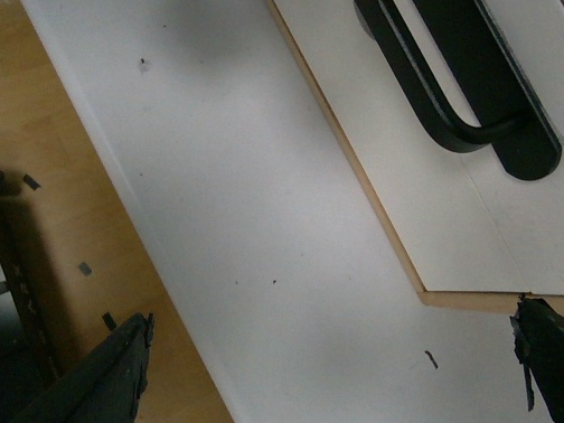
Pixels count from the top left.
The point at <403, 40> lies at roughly 182 mm from the camera.
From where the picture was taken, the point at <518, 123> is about 172 mm away.
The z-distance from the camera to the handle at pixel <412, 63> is 181 mm.
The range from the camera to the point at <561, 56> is 151 mm.
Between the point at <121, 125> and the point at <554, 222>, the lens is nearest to the point at <554, 222>.
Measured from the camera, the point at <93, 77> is 319 mm away.
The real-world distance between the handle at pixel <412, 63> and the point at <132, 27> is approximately 236 mm.
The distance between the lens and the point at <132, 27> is 331 mm.
